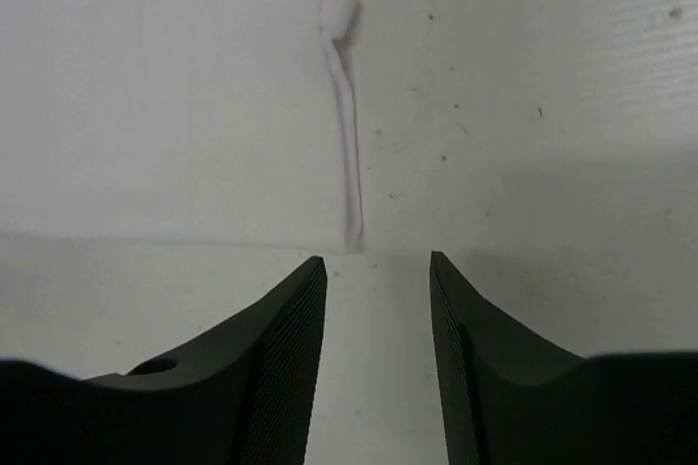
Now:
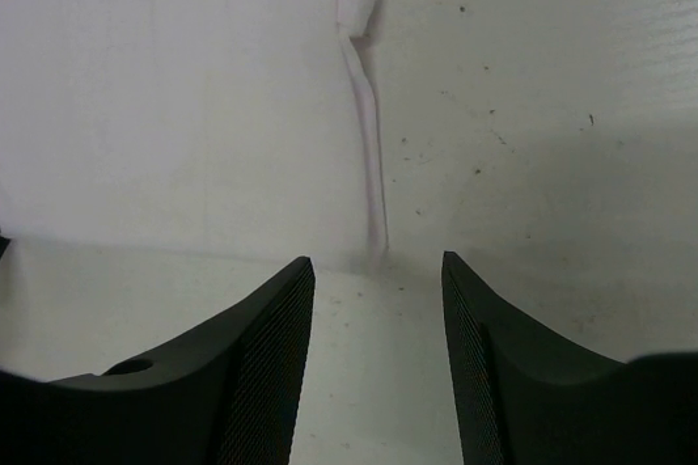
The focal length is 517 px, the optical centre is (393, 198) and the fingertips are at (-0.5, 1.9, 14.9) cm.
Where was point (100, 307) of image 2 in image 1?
[74, 300]
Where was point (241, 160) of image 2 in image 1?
[226, 154]
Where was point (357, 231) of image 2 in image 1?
[336, 217]
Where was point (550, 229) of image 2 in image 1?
[506, 208]
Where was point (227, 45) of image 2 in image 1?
[214, 44]
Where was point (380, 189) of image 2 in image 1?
[357, 177]
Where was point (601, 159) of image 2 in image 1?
[550, 147]
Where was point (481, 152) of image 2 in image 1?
[446, 141]
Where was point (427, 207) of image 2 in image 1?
[399, 191]
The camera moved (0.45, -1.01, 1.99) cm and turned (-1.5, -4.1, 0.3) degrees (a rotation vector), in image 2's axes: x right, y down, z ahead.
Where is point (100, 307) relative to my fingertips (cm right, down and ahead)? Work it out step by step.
In image 1: (74, 300)
Lens distortion: small
Without the rotation = (74, 300) rotated by (1.5, 4.1, -0.3) degrees = (125, 284)
Shift in x = 125 − 100 = 25 px
Pixels from centre = 125 − 393 = -268 px
Depth = (focal length × move right − pixels from centre × move ahead) ÷ shift = (517 × 0.45 − (-268) × 1.99) ÷ 25 = (232.65 − (-533.32)) ÷ 25 = 765.97 ÷ 25 = 30.6 cm
Right of the camera ≈ -17.6 cm
Down from the camera ≈ 6.5 cm
Offset = (right, down, depth) − fingertips = (-17.6, 6.5, 30.6) − (-0.5, 1.9, 14.9) = (-17.1, 4.6, 15.7) cm
Would the fingertips close on that exact spot? no
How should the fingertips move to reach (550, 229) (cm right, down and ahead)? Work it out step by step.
In image 1: (506, 208)
Lens distortion: small
Without the rotation = (506, 208) rotated by (1.5, 4.1, -0.3) degrees = (545, 194)
Shift in y = 194 − 229 = -35 px
Pixels from centre = 194 − 198 = -4 px
Depth = (focal length × move down − pixels from centre × move ahead) ÷ shift = (517 × (-1.01) − (-4) × 1.99) ÷ (-35) = (-522.17 − (-7.96)) ÷ (-35) = -514.21 ÷ (-35) = 14.7 cm
Right of the camera = (x − centre x) × depth ÷ focal length = (550 − 393) × 14.7 ÷ 517 = 4.5 cm
Down from the camera = (y − centre y) × depth ÷ focal length = (229 − 198) × 14.7 ÷ 517 = 0.9 cm
Offset = (right, down, depth) − fingertips = (4.5, 0.9, 14.7) − (-0.5, 1.9, 14.9) = (5.0, -1.0, -0.2) cm
Would the fingertips close on that exact spot? maybe
